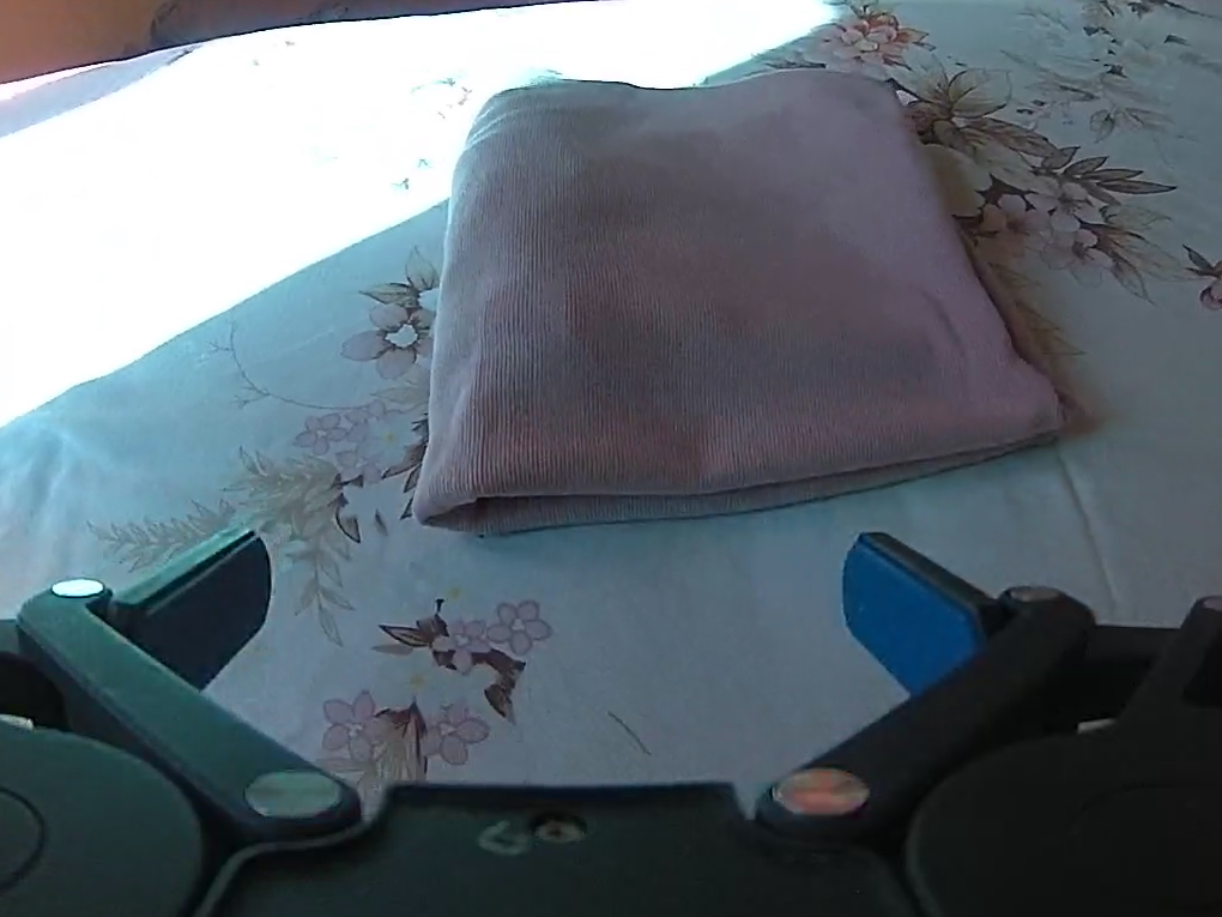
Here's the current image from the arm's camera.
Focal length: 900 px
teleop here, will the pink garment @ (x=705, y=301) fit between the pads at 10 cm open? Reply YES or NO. NO
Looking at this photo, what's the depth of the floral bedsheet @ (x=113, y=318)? ~45.5 cm
